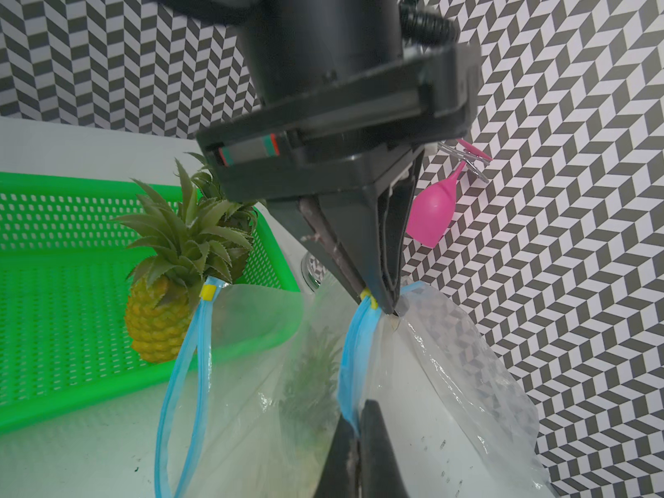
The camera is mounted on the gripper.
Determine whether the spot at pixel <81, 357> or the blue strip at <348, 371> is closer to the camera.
From the camera's viewpoint, the closer of the spot at pixel <81, 357> and the blue strip at <348, 371> is the blue strip at <348, 371>.
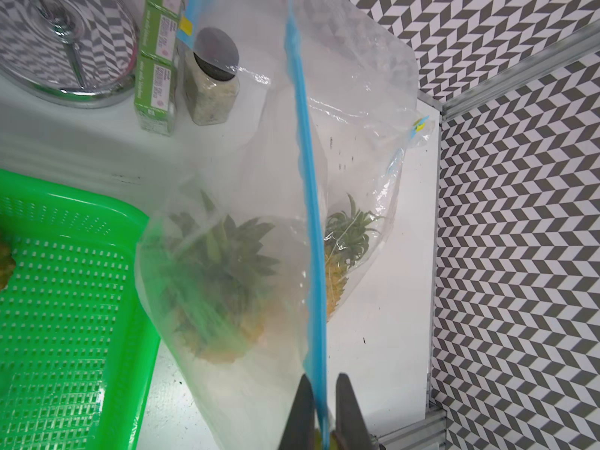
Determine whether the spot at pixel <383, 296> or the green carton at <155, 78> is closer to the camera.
From the camera's viewpoint, the closer of the spot at pixel <383, 296> and the green carton at <155, 78> is the green carton at <155, 78>.
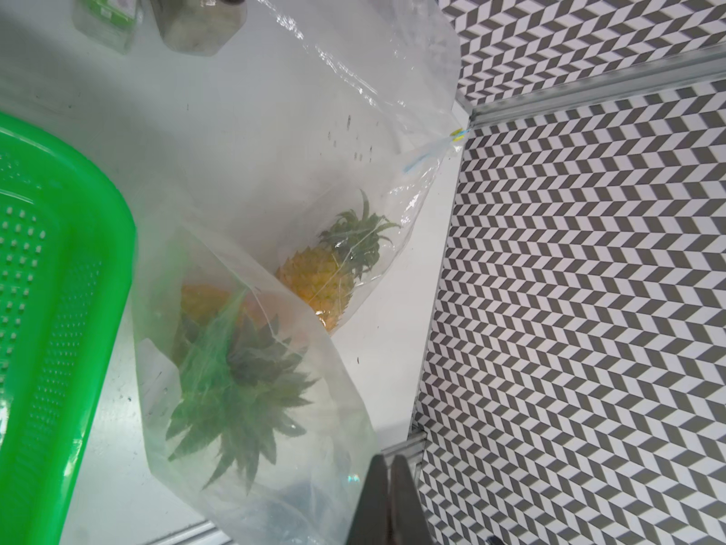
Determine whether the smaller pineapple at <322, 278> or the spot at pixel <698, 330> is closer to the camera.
From the camera's viewpoint, the closer of the smaller pineapple at <322, 278> and the spot at pixel <698, 330> is the smaller pineapple at <322, 278>.
